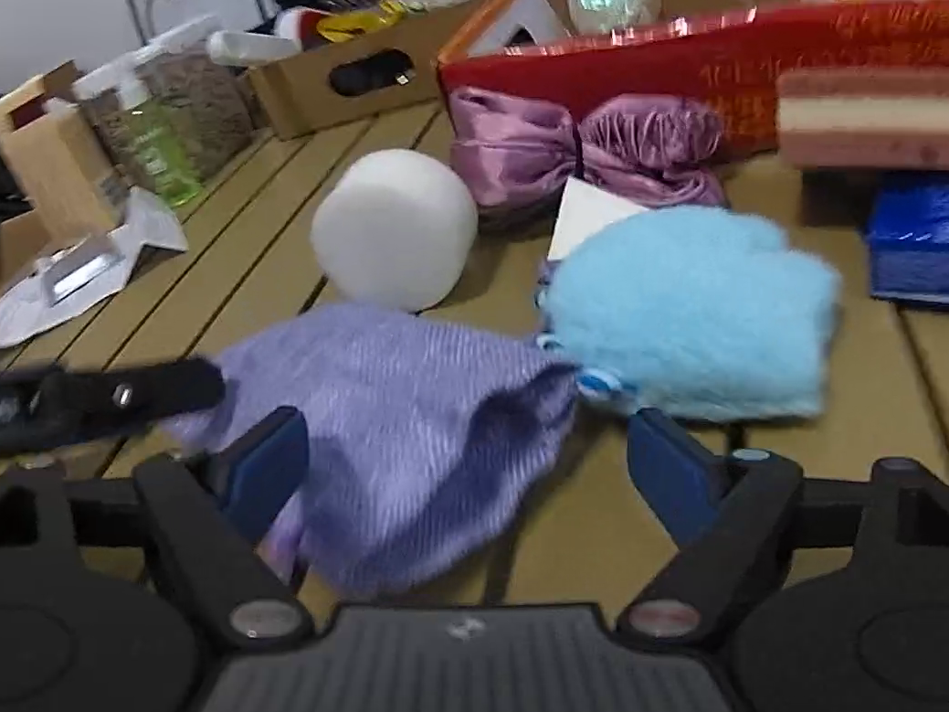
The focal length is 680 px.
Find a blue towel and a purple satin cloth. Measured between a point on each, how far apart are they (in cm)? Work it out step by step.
Blue towel: pixel (687, 311), depth ≈ 16.9 cm
Purple satin cloth: pixel (647, 150), depth ≈ 25.0 cm
Difference in the image plane ≈ 5.6 cm
Depth difference = 25.0 − 16.9 = 8.1 cm
Distance = √(difference in the image plane² + depth difference²) = √(5.6² + 8.1²) = 9.8 cm
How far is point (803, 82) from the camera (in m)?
0.200
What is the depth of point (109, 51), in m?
1.211
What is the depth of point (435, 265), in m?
0.249
